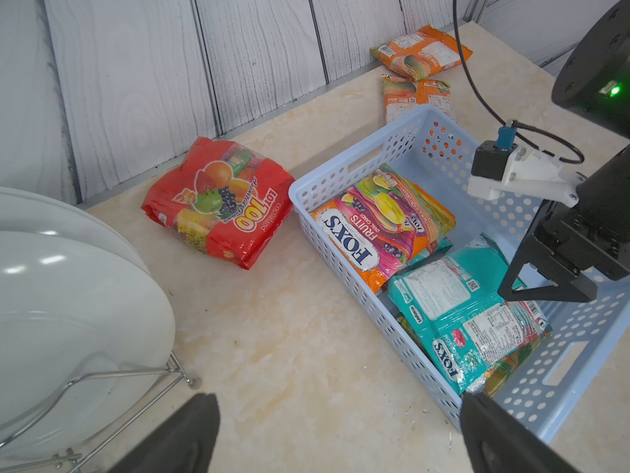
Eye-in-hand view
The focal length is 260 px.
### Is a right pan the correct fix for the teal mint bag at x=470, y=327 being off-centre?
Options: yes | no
yes

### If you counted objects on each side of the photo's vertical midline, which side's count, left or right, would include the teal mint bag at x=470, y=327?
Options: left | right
right

